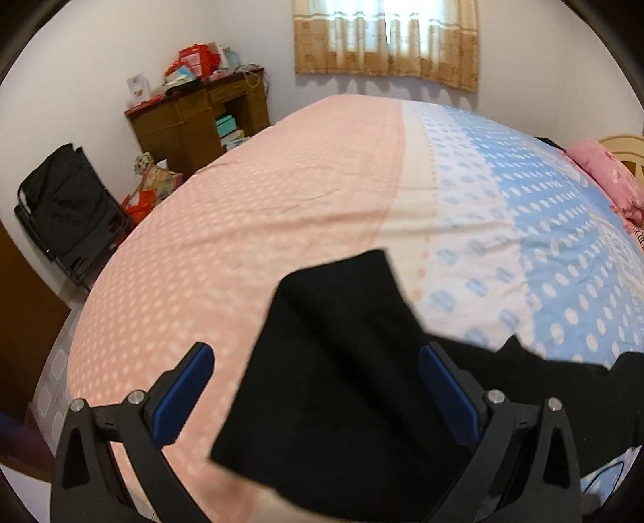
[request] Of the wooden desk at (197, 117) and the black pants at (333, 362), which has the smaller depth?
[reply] The black pants.
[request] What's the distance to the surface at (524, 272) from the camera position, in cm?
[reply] 25.1 centimeters.
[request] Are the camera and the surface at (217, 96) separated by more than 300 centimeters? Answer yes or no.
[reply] No.
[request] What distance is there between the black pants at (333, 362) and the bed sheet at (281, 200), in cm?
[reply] 24.8 centimeters.
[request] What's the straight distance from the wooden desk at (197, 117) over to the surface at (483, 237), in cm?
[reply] 169.2 centimeters.
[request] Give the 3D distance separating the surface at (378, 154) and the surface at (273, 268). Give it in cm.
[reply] 37.6 centimeters.
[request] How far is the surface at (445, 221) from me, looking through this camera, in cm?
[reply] 32.0 centimeters.
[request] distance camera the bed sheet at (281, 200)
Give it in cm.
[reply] 35.0 centimeters.
